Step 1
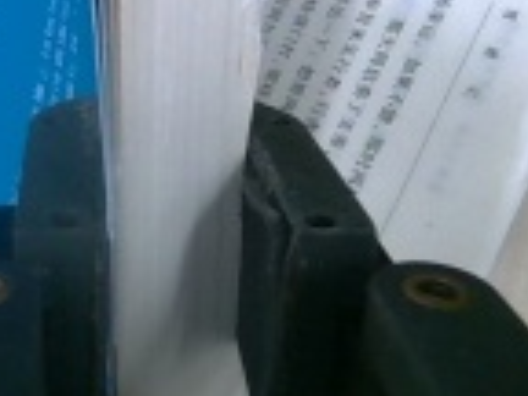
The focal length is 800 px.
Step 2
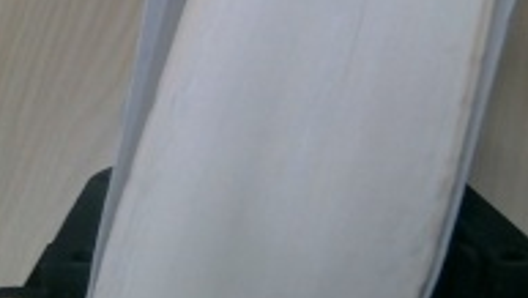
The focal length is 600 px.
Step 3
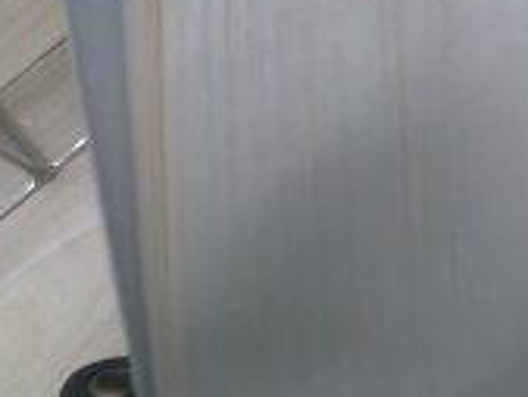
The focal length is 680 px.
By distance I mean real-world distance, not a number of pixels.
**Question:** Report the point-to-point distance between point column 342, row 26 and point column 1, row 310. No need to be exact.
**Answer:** 11 inches

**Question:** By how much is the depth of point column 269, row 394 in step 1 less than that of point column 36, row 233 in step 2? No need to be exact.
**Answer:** 8 inches

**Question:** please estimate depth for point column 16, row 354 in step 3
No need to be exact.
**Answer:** 12 inches

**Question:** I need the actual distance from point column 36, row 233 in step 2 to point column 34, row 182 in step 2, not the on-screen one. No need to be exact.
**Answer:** 1 inch

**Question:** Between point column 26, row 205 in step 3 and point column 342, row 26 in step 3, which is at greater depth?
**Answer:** point column 26, row 205 in step 3

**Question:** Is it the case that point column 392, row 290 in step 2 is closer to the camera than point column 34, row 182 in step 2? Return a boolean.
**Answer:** true

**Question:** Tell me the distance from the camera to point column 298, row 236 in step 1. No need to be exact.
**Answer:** 3 inches

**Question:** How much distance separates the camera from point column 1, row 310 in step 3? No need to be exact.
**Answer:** 12 inches

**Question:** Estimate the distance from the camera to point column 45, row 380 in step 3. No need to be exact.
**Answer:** 12 inches

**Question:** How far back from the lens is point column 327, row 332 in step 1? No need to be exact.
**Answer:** 3 inches

